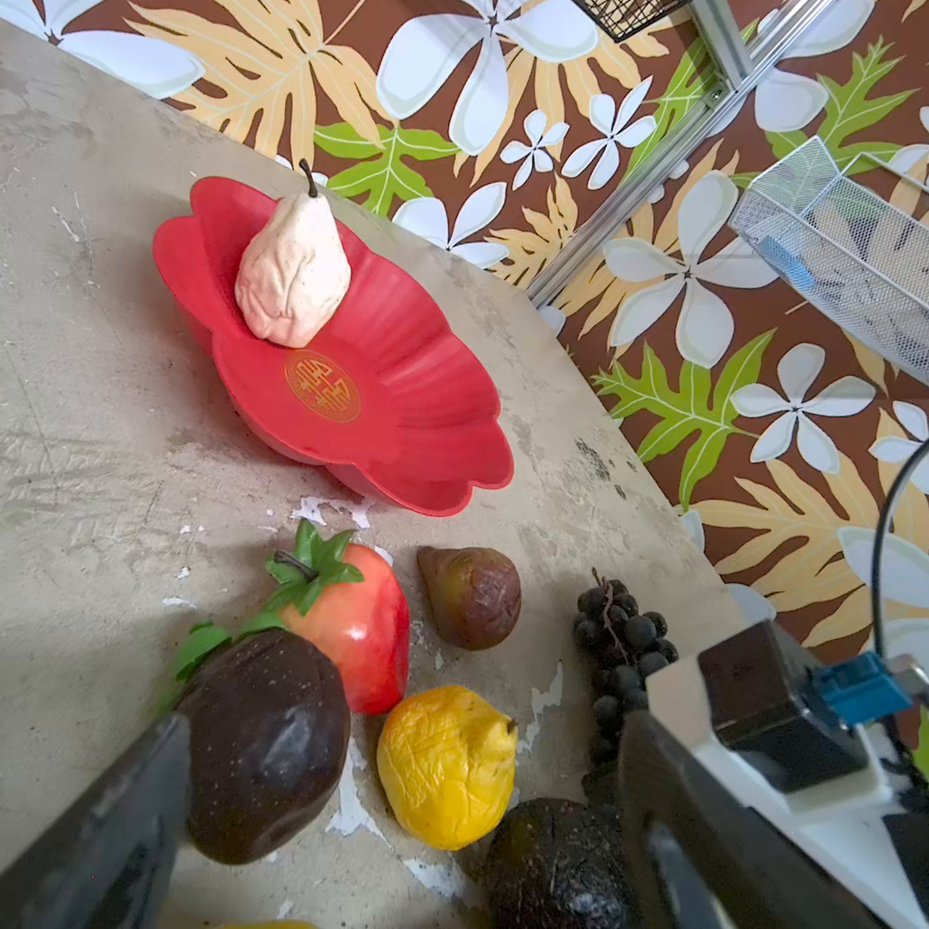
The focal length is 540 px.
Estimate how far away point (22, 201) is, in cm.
29.4
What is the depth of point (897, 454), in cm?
61.1
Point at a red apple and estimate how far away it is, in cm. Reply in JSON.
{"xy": [342, 604], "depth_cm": 20.9}
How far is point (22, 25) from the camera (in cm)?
42.9
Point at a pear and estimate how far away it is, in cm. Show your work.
Location: (293, 272)
Edge pixels: (255, 334), (331, 215)
Apparent span = sqrt((331 - 255)^2 + (334 - 215)^2) = 141 px
Physical span ≈ 8.2 cm
Depth = focal length * physical span / apparent span = 540 * 8.2 / 141 = 31.4 cm
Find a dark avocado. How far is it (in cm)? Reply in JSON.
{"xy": [267, 712], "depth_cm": 15.6}
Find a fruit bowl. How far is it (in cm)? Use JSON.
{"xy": [379, 403], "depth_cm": 39.9}
